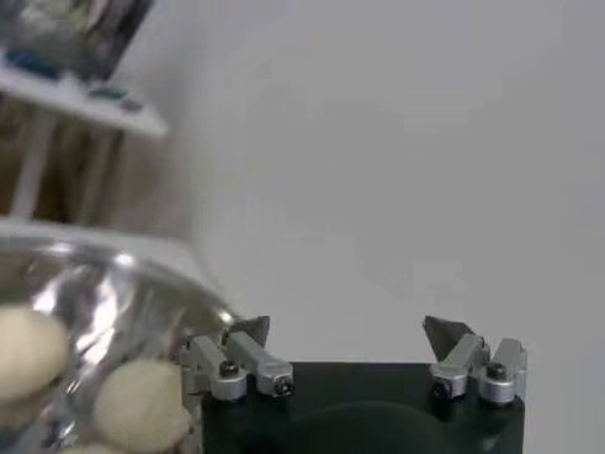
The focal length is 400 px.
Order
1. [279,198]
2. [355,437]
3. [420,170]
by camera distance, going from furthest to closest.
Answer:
[279,198]
[420,170]
[355,437]

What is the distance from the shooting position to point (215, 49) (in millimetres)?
1027

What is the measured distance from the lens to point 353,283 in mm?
551

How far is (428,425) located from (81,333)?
1.163 feet

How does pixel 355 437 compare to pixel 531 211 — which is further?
pixel 531 211

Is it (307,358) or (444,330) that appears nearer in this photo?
(444,330)

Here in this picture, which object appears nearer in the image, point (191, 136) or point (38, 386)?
point (38, 386)

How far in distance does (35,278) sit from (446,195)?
0.424 m

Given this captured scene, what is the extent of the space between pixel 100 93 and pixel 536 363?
964mm

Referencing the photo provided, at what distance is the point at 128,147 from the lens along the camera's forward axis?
1435mm

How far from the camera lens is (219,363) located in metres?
0.155

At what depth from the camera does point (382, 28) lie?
1.916ft

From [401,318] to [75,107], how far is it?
0.711 meters

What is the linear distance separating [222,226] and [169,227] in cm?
27.1

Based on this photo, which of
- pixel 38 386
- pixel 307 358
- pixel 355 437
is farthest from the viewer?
pixel 307 358

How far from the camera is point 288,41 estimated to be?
0.773 m

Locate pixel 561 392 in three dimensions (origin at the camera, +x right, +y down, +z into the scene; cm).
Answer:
(22.9, 14.7, 33.8)

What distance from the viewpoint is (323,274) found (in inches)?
23.63

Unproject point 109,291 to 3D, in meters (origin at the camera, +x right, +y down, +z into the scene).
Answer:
(-0.187, 0.063, 0.403)

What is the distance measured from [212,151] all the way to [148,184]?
38.6cm

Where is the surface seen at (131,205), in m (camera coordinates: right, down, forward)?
(-0.541, -0.068, 1.319)

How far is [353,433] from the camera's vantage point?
126 millimetres

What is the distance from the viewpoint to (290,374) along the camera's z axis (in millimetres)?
148
